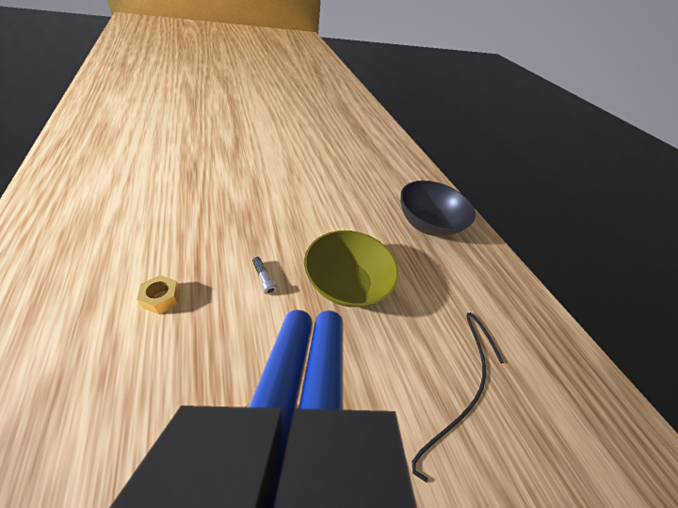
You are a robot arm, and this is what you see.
The bolt located at (x=264, y=277) is at a depth of 385 millimeters.
Of the nut located at (x=156, y=288) and the bowl located at (x=350, y=268), the one with the larger depth is the bowl.
In camera coordinates, the spot at pixel (x=112, y=75) has a depth of 736 millimeters.
Comparing how far the spot at pixel (x=194, y=166) and the spot at pixel (x=410, y=158) are from the camera, the farther is the spot at pixel (x=410, y=158).
In camera coordinates, the spot at pixel (x=494, y=302) has a depth of 434 millimeters.
The segment joining the bowl located at (x=350, y=268) and the nut located at (x=156, y=288) has a length of 254 millimeters.
